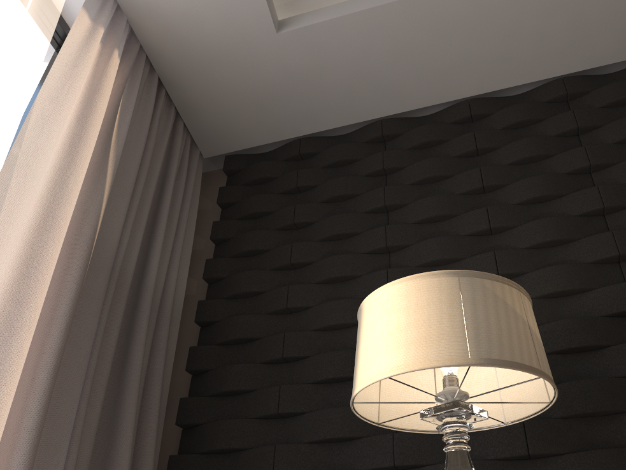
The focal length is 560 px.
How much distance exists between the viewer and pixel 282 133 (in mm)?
2663

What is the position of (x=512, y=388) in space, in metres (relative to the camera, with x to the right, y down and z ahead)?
(0.51, 0.39, 1.39)

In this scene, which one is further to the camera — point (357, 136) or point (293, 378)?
point (357, 136)

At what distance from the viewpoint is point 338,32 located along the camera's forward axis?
2.19m

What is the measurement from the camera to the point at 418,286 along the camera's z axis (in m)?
1.21

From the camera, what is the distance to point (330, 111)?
2.53 meters

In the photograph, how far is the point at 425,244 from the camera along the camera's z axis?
2.08m

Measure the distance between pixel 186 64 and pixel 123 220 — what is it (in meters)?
0.77

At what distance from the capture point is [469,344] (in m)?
1.09

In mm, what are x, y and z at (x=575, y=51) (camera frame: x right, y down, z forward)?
(1067, -748, 2175)

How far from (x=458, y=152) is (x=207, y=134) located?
3.87 feet

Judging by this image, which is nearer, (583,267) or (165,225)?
(583,267)

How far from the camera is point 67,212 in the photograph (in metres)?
1.71

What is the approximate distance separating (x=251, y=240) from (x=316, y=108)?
2.16 ft

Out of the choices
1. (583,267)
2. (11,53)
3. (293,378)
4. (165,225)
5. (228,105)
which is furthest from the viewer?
(228,105)

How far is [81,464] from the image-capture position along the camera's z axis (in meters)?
1.65

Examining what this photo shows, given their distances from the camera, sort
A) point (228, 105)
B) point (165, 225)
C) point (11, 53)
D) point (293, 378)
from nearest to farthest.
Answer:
point (11, 53) < point (293, 378) < point (165, 225) < point (228, 105)

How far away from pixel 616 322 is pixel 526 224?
0.46 metres

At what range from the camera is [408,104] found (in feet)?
8.09

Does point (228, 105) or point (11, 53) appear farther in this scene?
point (228, 105)

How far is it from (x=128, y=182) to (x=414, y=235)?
41.8 inches

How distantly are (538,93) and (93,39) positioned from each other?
5.68ft

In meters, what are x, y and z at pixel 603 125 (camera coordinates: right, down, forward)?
(1.14, -0.43, 2.09)
